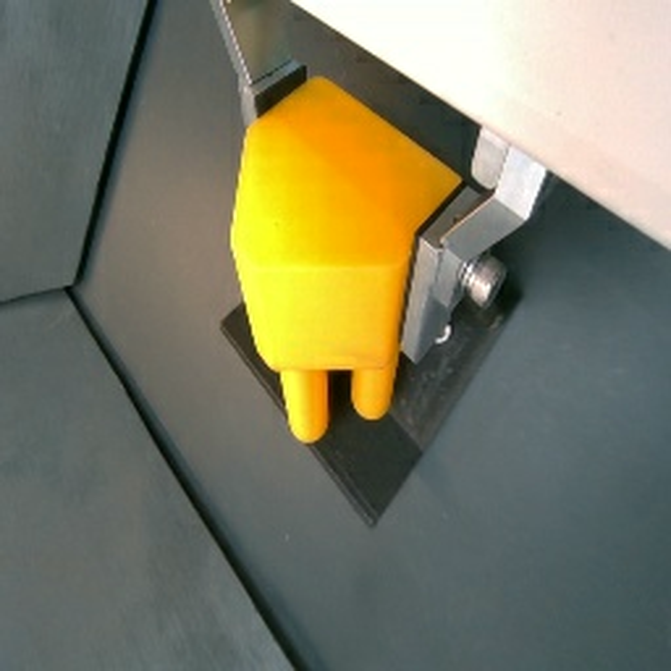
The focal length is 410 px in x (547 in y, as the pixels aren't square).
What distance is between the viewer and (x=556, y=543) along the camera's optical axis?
19.3cm

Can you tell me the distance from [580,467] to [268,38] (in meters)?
0.188

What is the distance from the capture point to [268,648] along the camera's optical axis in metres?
0.271

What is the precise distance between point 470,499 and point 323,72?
0.633 feet

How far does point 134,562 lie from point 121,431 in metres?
0.078

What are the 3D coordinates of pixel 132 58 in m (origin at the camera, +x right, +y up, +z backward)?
(-0.145, 0.154, -0.300)

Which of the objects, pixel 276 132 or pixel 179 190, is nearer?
pixel 276 132

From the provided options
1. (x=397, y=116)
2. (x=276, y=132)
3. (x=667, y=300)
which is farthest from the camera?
(x=397, y=116)

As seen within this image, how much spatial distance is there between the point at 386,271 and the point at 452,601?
17.1 cm

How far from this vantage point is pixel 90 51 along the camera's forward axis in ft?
0.956

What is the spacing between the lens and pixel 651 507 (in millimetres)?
173

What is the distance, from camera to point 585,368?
18.1cm

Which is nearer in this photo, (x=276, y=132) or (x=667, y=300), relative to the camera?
(x=276, y=132)

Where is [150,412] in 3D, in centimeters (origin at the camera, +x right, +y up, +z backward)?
(-14.5, -4.8, -33.4)

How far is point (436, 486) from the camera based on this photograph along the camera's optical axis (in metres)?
0.220

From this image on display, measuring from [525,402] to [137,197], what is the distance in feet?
0.958

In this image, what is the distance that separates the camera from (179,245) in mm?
299

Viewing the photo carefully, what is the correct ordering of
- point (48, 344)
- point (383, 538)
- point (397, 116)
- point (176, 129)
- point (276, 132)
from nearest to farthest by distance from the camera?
point (276, 132) < point (397, 116) < point (383, 538) < point (176, 129) < point (48, 344)

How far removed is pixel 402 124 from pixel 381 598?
20.3cm

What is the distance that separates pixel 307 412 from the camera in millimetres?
183

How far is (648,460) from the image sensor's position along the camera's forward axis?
0.172 m

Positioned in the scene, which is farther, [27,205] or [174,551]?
[27,205]

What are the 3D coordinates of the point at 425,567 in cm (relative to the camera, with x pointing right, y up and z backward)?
(5.5, -9.7, -22.7)
